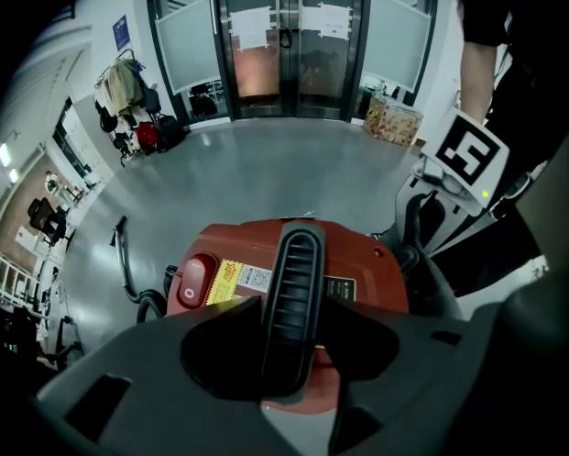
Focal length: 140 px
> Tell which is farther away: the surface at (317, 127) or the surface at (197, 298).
the surface at (317, 127)
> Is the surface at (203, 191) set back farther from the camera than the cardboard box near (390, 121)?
no
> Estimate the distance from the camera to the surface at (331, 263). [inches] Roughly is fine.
5 in
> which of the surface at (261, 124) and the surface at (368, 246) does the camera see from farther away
the surface at (261, 124)
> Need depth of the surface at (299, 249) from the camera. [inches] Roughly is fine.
4 in
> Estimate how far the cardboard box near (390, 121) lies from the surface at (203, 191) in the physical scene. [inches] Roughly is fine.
80 in
